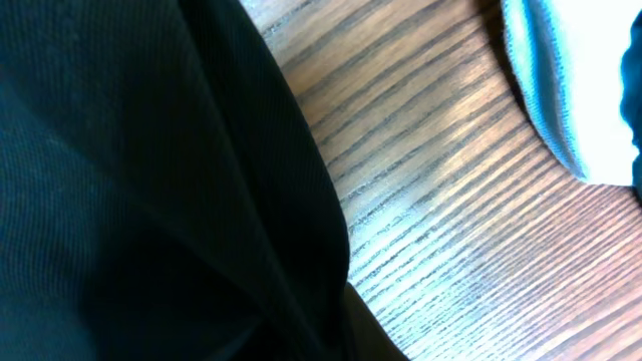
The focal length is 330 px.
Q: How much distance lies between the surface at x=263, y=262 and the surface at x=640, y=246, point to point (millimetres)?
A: approx. 131 mm
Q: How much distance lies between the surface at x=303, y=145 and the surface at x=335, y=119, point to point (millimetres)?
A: approx. 11 mm
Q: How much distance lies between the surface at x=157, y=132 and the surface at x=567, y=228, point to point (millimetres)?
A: approx. 128 mm
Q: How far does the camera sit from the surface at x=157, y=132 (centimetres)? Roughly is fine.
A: approx. 8 cm
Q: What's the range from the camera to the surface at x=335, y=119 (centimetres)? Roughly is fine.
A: approx. 9 cm
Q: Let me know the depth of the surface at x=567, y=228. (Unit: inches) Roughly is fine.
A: approx. 4 in
